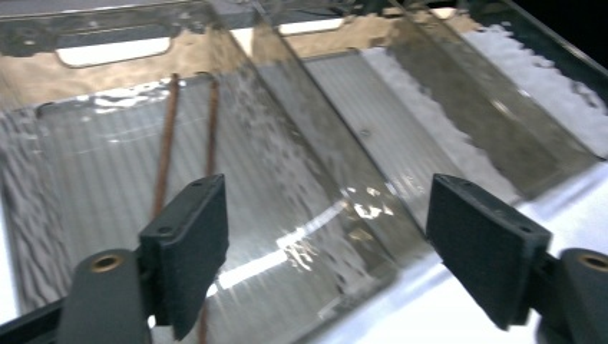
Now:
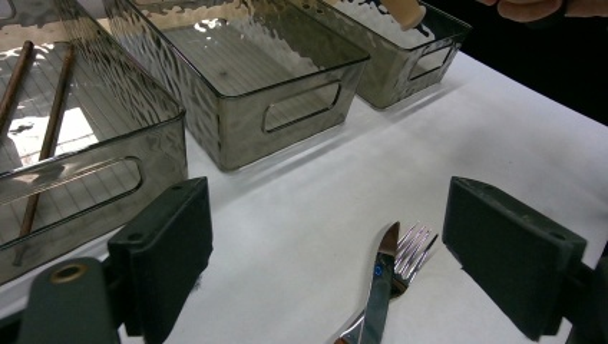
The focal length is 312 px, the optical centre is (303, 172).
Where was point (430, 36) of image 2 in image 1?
[599, 109]
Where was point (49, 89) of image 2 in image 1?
[200, 146]
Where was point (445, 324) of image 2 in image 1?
out of view
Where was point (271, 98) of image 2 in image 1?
hidden
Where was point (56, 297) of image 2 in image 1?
on the gripper
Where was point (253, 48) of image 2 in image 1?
[390, 95]
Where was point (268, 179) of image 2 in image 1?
[423, 293]
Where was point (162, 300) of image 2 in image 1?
on the gripper
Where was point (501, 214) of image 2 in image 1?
on the gripper
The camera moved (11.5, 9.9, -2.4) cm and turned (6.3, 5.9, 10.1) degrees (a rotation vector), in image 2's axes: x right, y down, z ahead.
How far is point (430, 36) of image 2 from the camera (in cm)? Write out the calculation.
Same point in image 1: (599, 109)
Lens distortion: small
Without the rotation = (599, 109) rotated by (-6.3, -5.9, -10.1) degrees = (527, 105)
Disparity in x = 527 - 430 = 97 px
Pixels from centre = 527 - 303 = 224 px
Depth = (focal length * move right - pixels from centre * move ahead) / disparity = (312 * 11.5 - 224 * (-2.4)) / 97 = (3588 - (-537.6)) / 97 = 4125.6 / 97 = 42.5 cm
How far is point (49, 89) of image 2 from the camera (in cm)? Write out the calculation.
Same point in image 1: (200, 146)
Lens distortion: small
Without the rotation = (200, 146) rotated by (-6.3, -5.9, -10.1) degrees = (163, 202)
Disparity in x = 163 - 49 = 114 px
Pixels from centre = 163 - 303 = -140 px
Depth = (focal length * move right - pixels from centre * move ahead) / disparity = (312 * 11.5 - (-140) * (-2.4)) / 114 = (3588 - 336) / 114 = 3252 / 114 = 28.5 cm
